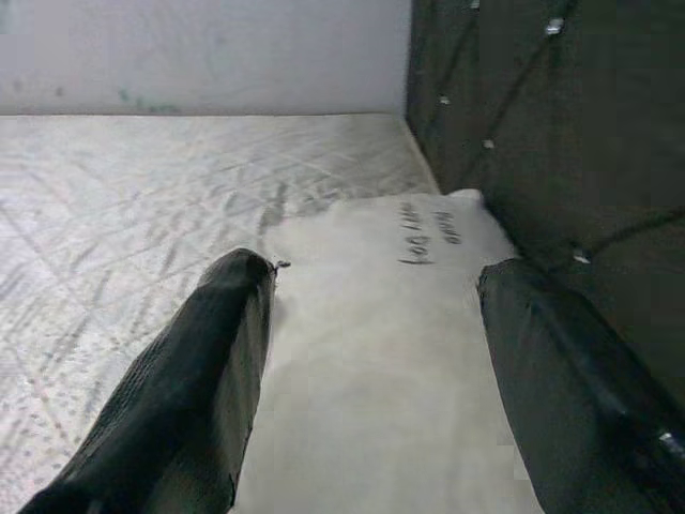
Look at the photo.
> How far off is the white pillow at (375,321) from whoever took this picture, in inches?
14.7
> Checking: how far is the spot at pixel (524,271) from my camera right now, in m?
0.089
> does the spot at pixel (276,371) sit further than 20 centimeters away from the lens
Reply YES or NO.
YES
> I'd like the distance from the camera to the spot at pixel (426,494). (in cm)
25.8
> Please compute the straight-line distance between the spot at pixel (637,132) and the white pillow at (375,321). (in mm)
258
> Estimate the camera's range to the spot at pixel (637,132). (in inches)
13.4
